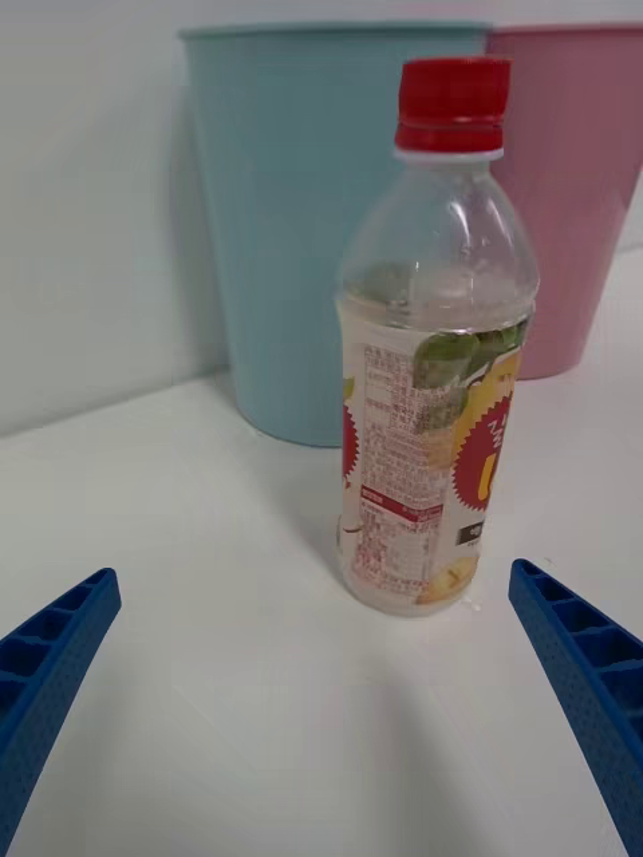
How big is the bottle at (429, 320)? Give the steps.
Actual span ≈ 20.2 cm
Edges: (367, 603), (488, 57)
Span in pixels = √((488 - 367)² + (603 - 57)²) = 559 px
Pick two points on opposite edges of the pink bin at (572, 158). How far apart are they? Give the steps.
Actual span ≈ 22.5 cm
Edges: (565, 29), (576, 362)
Span in pixels = √((576 - 565)² + (362 - 29)²) = 333 px
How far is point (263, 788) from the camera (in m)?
0.17
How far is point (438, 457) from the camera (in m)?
0.19
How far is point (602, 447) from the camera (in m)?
0.33
